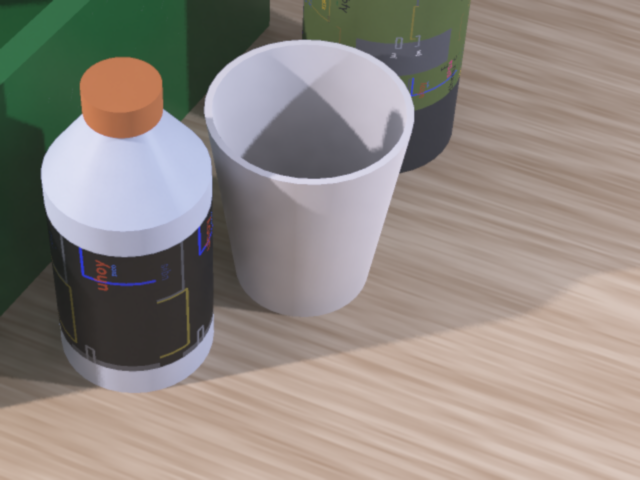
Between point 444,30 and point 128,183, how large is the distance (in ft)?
0.61

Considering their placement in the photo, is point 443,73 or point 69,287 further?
point 443,73

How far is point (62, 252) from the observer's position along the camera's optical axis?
631 millimetres

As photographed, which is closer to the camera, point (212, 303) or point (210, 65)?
point (212, 303)

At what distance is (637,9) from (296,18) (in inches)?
7.17

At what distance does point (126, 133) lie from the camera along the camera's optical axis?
1.947 ft

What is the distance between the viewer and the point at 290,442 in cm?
66.7

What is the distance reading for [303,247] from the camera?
0.67m

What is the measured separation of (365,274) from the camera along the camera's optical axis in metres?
0.71

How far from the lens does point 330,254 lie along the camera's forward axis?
2.213 feet

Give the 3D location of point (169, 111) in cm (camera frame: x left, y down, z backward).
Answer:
(7.2, -6.1, -77.6)

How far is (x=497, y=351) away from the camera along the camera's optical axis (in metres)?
0.70

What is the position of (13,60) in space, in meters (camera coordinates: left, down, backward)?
(0.121, -0.071, -0.638)

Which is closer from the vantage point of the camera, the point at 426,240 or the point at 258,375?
the point at 258,375

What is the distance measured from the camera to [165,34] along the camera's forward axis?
2.424ft

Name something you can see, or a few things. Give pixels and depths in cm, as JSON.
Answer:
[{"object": "cup", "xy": [306, 136], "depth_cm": 71.8}]

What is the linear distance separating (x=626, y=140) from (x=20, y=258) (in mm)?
301

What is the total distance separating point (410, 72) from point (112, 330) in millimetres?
183
